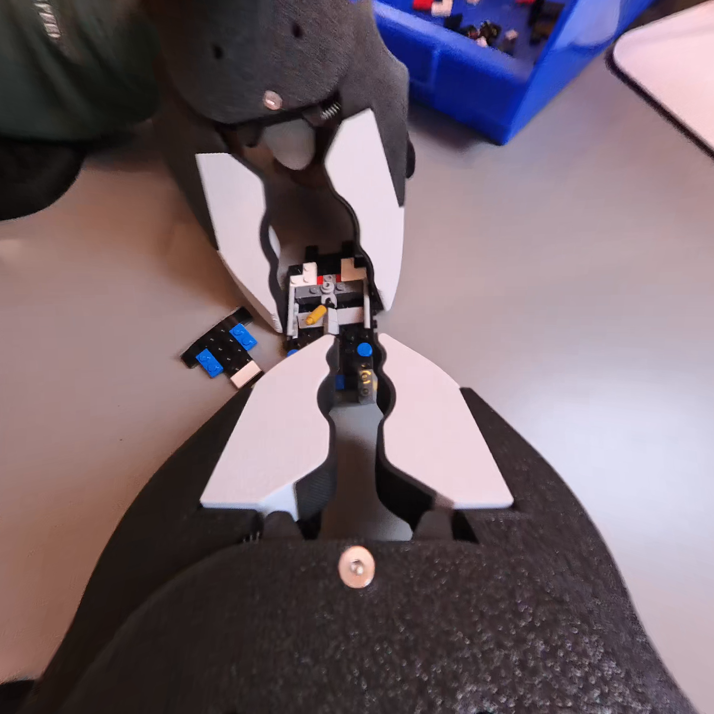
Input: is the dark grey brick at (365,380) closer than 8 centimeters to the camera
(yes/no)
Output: no
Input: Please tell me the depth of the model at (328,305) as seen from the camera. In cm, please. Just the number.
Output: 17.6
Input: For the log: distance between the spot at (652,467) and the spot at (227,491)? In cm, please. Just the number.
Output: 19.1
